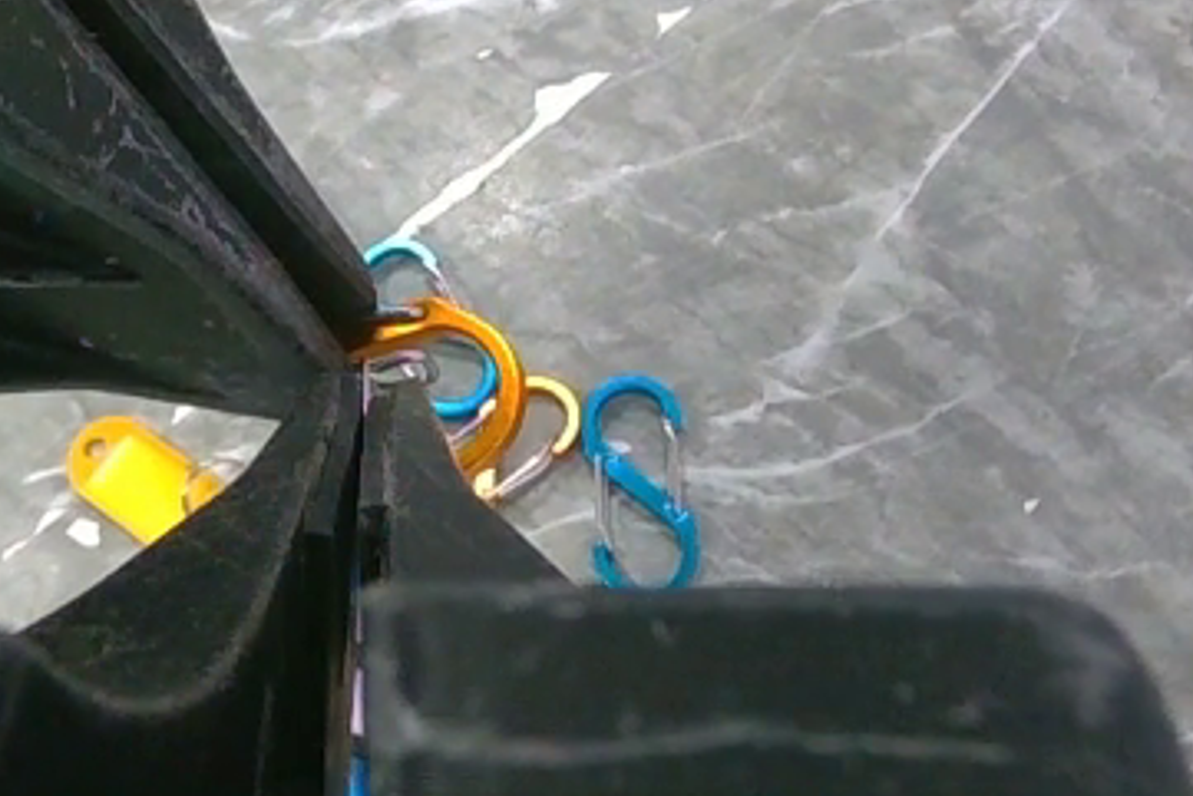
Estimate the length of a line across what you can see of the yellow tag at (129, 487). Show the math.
True size ≈ 2.2 cm
Opposite edges: (110, 515), (164, 440)
Size in pixels = √((164 - 110)² + (515 - 440)²) = 92 px
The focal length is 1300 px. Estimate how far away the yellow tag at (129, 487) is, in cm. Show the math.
Distance = focal length × true size / size in pixels = 1300 × 2.2 / 92 = 31.1 cm
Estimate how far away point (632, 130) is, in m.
0.336
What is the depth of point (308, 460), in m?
0.112
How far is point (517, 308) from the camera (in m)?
0.320
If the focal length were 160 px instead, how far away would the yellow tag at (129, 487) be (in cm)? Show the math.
Distance = focal length × true size / size in pixels = 160 × 2.2 / 92 = 3.8 cm
